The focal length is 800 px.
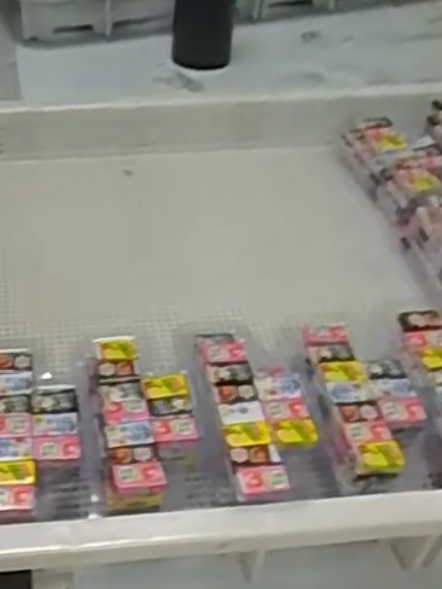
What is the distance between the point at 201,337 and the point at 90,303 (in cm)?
28.0

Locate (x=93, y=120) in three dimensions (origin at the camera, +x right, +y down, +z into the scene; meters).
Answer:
(-0.119, -0.157, 0.752)

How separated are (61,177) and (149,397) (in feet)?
1.20

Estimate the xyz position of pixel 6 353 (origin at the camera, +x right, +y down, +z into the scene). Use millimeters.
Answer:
(-133, 36, 482)

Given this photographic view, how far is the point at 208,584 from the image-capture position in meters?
0.45

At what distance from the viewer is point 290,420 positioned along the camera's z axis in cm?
46.3

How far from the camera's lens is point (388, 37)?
3.652 ft

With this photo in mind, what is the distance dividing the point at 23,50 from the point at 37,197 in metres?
0.31

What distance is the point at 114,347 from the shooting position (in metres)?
0.50

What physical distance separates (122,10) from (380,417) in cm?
74.7

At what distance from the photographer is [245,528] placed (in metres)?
0.41

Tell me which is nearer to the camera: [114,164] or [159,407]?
[159,407]

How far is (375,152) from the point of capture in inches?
29.71

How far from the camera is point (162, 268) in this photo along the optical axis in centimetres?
81.4

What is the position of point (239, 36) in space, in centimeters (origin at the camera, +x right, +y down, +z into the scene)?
(1.7, -32.3, 109.4)

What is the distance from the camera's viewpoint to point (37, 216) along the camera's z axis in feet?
2.56

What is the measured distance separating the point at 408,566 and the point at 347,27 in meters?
0.82

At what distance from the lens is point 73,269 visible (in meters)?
0.80

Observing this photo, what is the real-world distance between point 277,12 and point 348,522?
2.825ft
